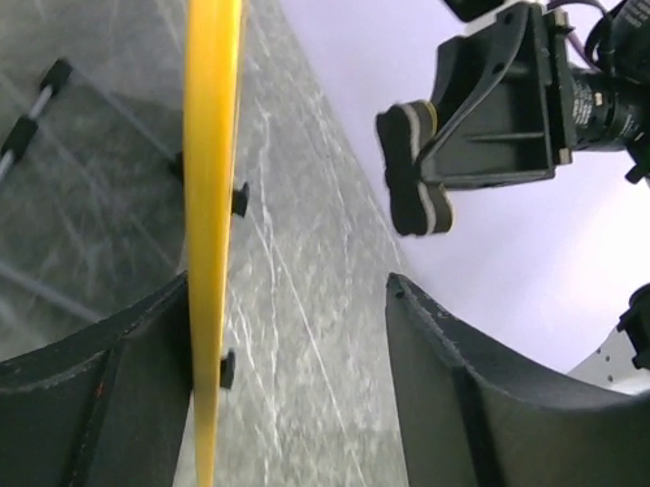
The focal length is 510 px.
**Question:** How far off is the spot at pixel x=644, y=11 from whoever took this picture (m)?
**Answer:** 0.30 m.

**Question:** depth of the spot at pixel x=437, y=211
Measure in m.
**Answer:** 0.27 m.

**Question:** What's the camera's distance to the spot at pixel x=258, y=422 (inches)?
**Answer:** 15 in.

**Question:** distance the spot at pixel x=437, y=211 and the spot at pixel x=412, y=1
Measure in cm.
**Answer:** 60 cm.

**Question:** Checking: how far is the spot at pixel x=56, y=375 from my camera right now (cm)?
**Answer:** 7 cm.

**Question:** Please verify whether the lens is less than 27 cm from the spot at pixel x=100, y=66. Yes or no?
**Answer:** No.

